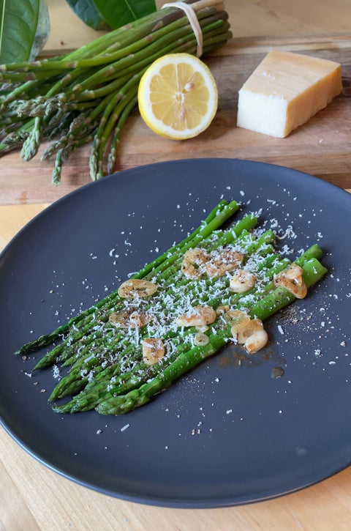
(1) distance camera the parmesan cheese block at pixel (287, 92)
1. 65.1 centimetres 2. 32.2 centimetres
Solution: 1.
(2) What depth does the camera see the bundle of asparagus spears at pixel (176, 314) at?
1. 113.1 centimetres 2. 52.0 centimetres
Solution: 2.
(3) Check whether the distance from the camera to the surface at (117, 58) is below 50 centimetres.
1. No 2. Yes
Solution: 1.
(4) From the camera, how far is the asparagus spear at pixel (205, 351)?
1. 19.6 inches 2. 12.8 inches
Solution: 1.
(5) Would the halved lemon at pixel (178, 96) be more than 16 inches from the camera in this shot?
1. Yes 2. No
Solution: 1.
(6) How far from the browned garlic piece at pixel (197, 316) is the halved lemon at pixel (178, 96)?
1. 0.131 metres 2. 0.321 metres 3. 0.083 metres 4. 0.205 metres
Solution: 4.
